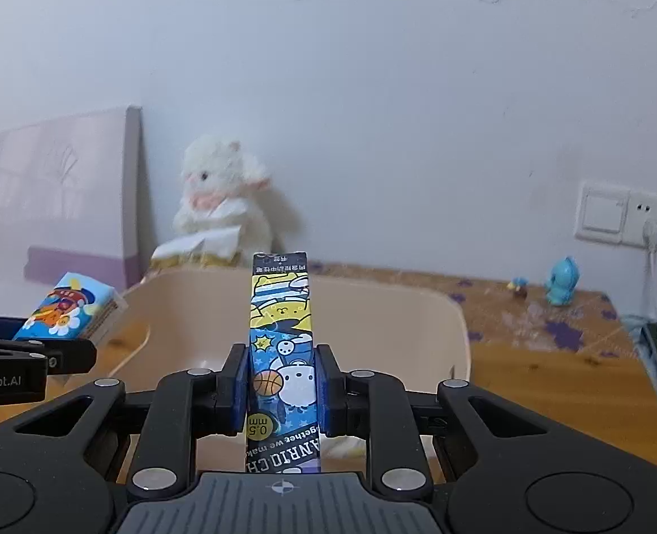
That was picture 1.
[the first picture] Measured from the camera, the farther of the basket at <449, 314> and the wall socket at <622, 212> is the wall socket.
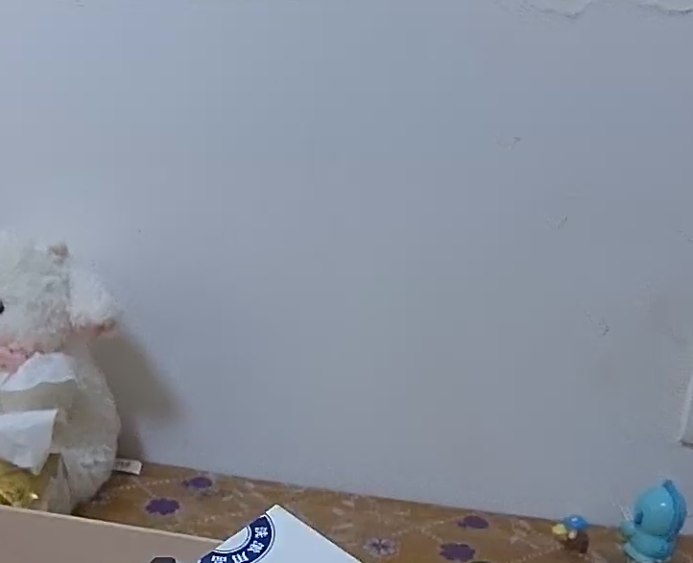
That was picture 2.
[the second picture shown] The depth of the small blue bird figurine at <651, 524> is 51.5 centimetres.
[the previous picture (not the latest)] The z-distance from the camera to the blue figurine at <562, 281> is 54.9 centimetres.
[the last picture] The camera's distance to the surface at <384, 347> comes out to 59.9 centimetres.
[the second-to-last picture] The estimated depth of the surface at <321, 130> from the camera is 64.4 centimetres.
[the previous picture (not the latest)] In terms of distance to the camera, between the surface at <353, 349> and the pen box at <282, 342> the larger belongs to the surface at <353, 349>.
